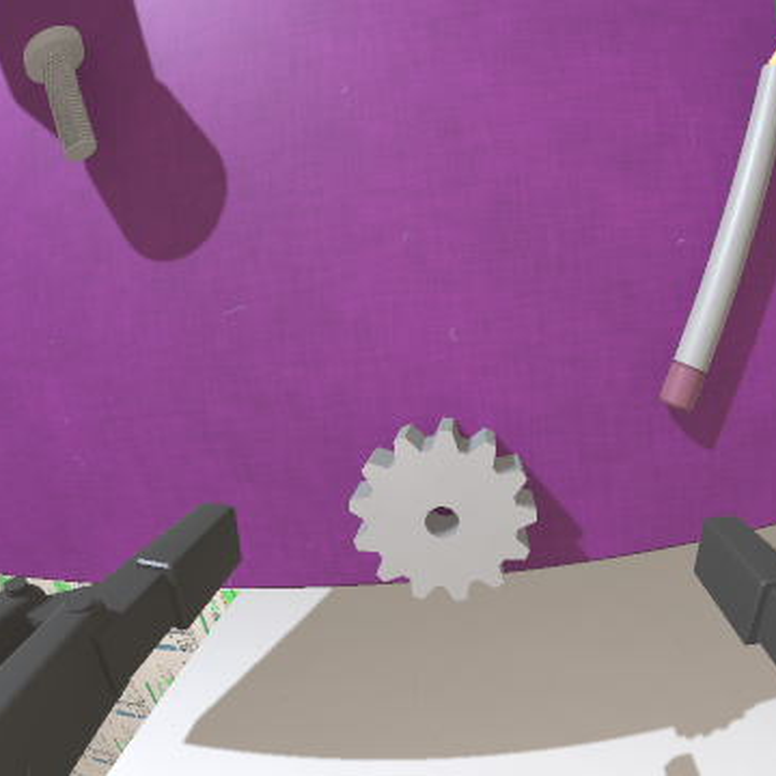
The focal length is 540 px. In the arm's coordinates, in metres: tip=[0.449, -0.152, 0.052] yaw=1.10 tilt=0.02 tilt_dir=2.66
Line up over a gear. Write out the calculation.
Gear: pixel (442, 535)
Spot straight below the gripper: (469, 487)
Error right in the image ≈ -0.008 m
Error up in the image ≈ -0.015 m
Image right, in the arm's axes = (cos(yaw), sin(yaw)) = (cos(1.10), sin(1.10)) = (0.454, 0.891)
Image up, in the arm's axes = (-sin(yaw), cos(yaw)) = (-0.891, 0.454)
Move = error right × image right + error up × image up = -0.008 × (0.454, 0.891) + (-0.015) × (-0.891, 0.454) = (0.010, -0.014) m
Goal = tip + move = (0.449, -0.152) + (0.010, -0.014) = (0.459, -0.166) m
Length of the move = √(0.010² + (-0.014)²) = 0.017 m
Lined up before moving (within 0.02 m)? 0.017 < 0.02, so yes
